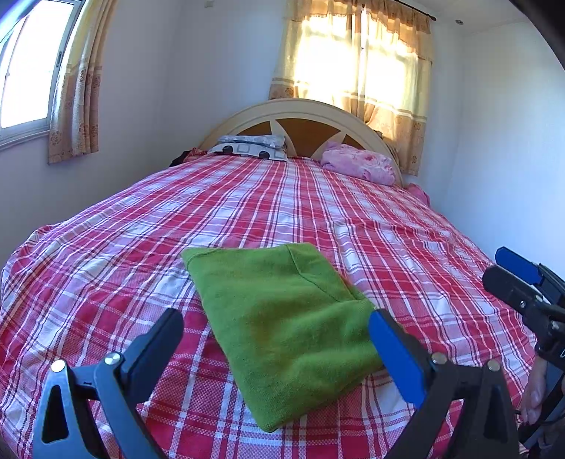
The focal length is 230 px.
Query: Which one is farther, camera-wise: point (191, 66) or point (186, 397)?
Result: point (191, 66)
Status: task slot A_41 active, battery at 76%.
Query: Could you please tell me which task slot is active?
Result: Task slot A_41.
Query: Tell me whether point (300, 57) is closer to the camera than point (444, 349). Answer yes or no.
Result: No
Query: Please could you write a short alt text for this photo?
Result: Green cloth lying on a plaid-covered bed, seen between gripper fingers.
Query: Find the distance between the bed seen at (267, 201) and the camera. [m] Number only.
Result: 0.691
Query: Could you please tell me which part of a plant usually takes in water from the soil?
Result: The roots usually take in water from the soil.
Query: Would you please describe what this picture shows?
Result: A green piece of cloth lies on a bed with a red and white plaid cover in a bright room, with dark gripper fingers at the edges of the view.
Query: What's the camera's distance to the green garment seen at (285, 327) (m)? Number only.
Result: 0.215
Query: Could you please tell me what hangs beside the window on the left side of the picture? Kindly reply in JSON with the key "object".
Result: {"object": "curtain"}
